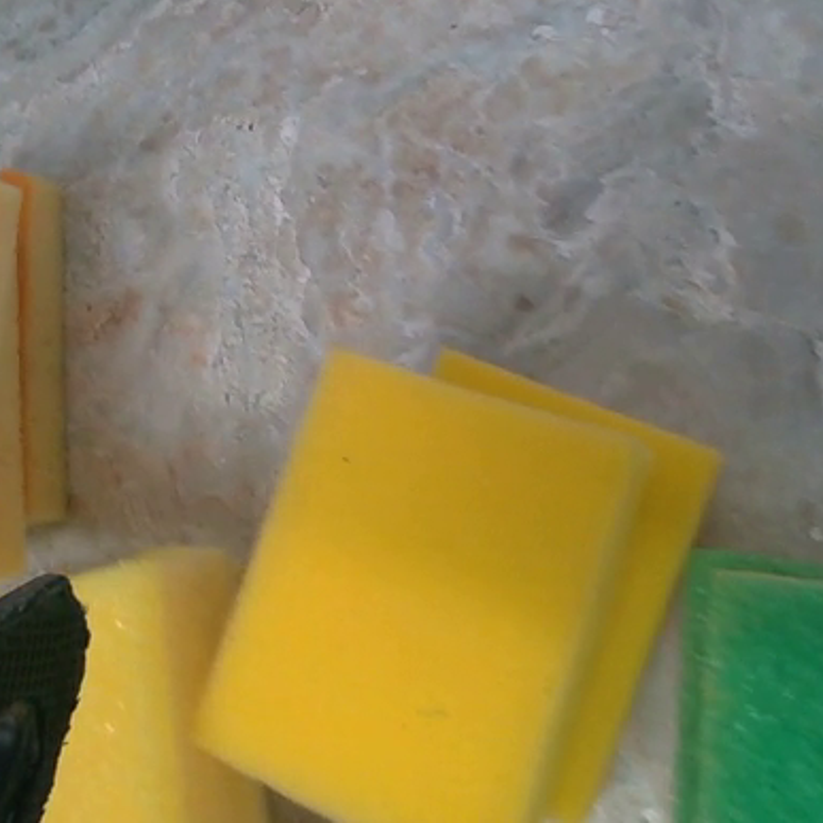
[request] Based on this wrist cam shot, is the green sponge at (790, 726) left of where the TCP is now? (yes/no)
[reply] No.
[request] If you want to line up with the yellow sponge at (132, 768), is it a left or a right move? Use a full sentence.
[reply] The yellow sponge at (132, 768) is positioned to the gripper's left.
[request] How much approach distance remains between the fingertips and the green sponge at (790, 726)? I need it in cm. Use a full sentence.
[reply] In the pointing direction, the distance still to close between the jaws and the green sponge at (790, 726) is 3.2 cm.
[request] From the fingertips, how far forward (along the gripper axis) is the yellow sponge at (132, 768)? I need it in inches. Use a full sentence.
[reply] The yellow sponge at (132, 768) lies ahead of the gripper tips, along the gripper axis, by 1.4 in.
